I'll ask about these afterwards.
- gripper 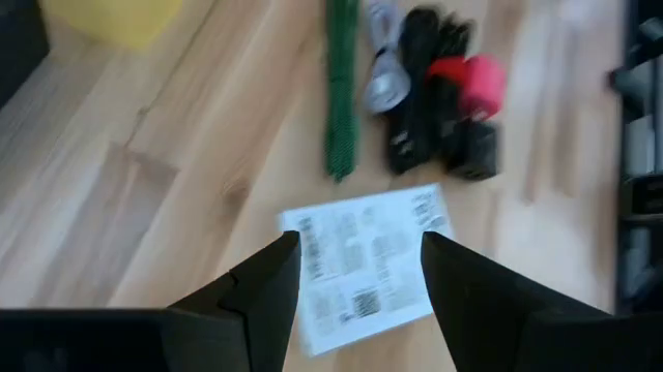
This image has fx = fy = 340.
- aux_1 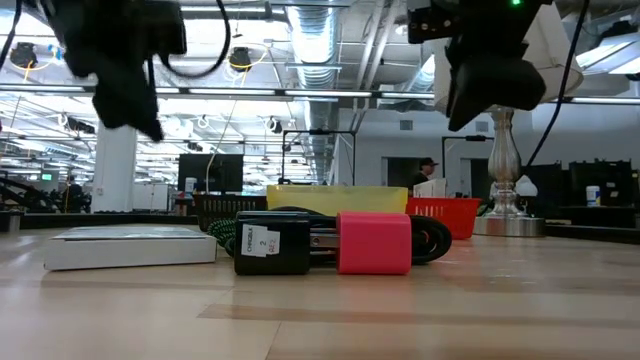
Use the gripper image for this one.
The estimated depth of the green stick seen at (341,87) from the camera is 0.235 m.
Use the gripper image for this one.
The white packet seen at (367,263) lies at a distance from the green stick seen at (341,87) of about 0.121 m.
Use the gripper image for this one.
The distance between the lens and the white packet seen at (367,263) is 0.210 m.
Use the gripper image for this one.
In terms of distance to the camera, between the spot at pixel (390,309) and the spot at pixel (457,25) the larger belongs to the spot at pixel (457,25).
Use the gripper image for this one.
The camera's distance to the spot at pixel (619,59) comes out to 0.391 m.
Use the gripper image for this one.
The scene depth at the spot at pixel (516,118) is 0.309 m.
